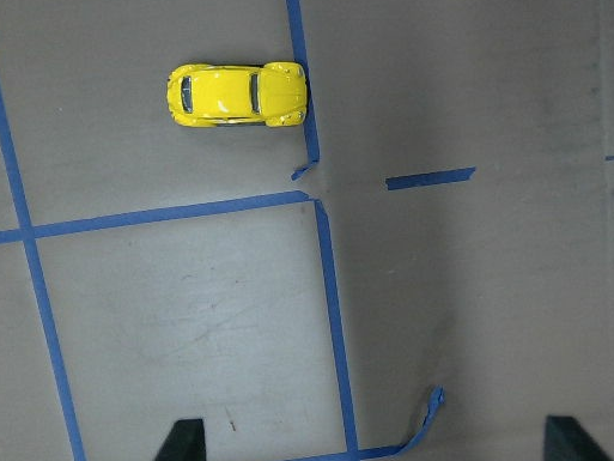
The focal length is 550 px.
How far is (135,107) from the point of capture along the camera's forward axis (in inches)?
17.70

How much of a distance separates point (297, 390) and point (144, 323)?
0.145m

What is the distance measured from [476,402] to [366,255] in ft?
0.556

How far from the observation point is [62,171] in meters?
0.460

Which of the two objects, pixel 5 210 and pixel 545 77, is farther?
pixel 5 210

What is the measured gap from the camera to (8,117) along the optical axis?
45.3cm

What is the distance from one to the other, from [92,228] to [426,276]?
11.13 inches

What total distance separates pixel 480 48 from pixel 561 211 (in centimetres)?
15.2

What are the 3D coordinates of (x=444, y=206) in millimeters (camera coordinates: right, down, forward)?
(115, -20, 459)

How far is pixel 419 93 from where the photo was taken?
17.39 inches

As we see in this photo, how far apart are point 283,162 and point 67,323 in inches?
9.09

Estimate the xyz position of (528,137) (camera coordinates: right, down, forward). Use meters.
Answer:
(0.182, -0.077, 0.446)

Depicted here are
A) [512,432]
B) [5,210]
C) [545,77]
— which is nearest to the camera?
[545,77]

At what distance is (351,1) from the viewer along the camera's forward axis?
1.411ft

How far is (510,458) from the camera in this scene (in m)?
0.502

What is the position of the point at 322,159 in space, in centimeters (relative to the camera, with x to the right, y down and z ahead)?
(1.3, -5.8, 45.4)

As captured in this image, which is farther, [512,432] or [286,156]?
[512,432]

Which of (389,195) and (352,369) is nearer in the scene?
(389,195)

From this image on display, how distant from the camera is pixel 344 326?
1.577ft

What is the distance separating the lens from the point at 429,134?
448 millimetres

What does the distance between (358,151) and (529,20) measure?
0.170 meters

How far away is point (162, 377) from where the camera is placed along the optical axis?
0.493 meters

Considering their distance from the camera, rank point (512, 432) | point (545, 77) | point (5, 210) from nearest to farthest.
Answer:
point (545, 77), point (5, 210), point (512, 432)
